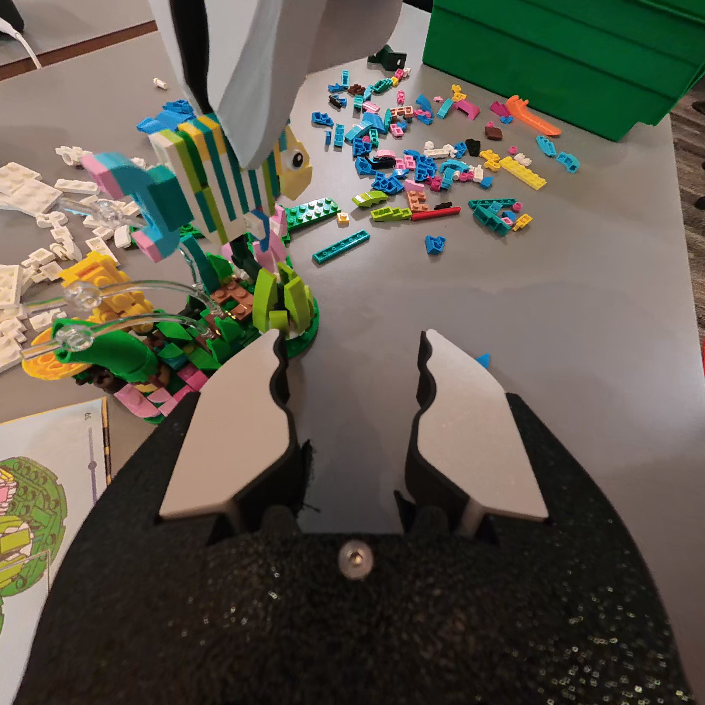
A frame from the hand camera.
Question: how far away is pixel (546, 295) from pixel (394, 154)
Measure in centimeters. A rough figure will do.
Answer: around 19 centimeters

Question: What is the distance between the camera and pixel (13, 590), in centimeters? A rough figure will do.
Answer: around 11 centimeters

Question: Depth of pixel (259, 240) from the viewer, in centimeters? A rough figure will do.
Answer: around 13 centimeters

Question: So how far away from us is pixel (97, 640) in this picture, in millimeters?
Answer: around 43 millimeters

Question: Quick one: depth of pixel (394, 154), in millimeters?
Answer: around 280 millimeters

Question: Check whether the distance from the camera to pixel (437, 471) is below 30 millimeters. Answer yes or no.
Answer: no

